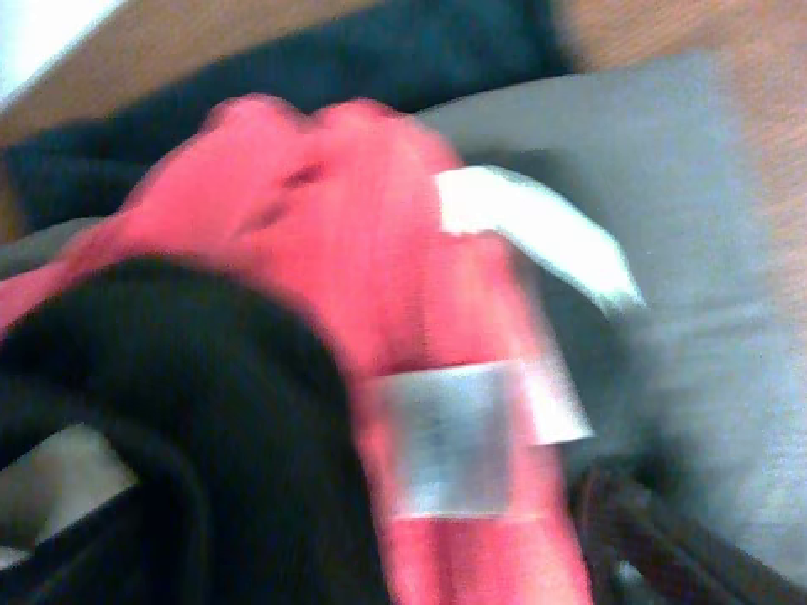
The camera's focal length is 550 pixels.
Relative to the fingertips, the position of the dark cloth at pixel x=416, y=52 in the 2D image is higher.
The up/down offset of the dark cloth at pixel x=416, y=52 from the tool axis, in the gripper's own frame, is 67 millimeters up.
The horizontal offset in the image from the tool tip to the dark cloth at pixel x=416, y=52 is 11 millimeters to the right.
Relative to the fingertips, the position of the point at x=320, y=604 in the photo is lower.
